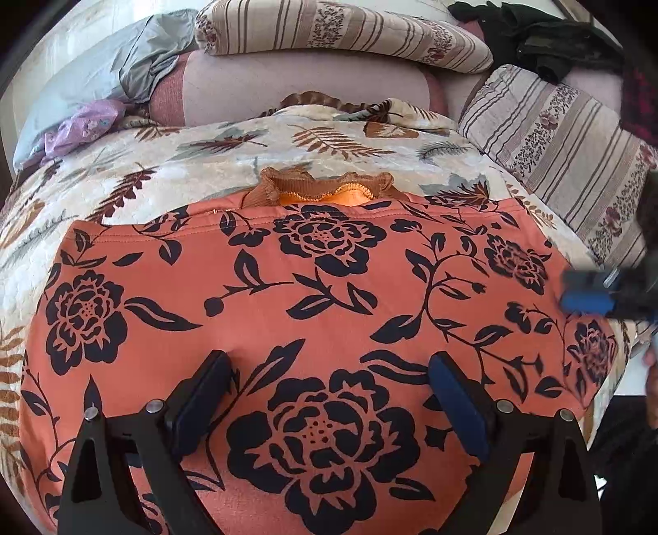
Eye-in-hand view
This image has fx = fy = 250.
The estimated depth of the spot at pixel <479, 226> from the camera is 8 in.
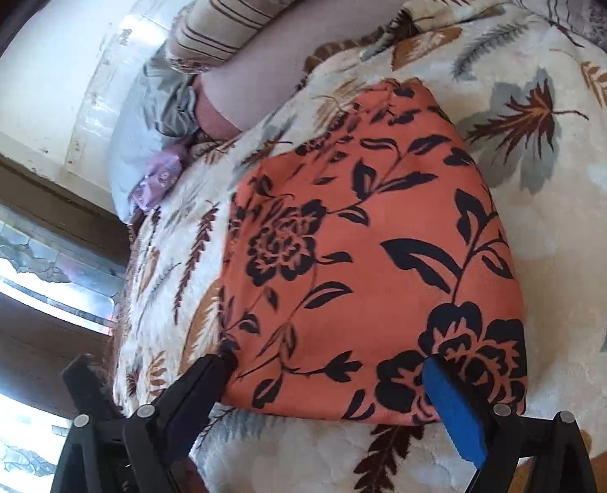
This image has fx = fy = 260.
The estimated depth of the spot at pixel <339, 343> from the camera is 5 in.
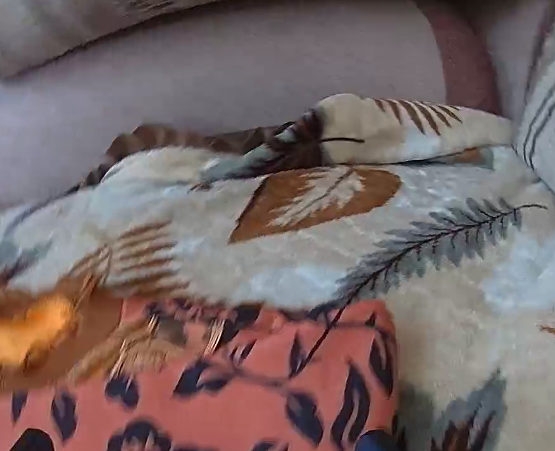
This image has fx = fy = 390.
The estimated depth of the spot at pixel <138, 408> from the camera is 7 in.
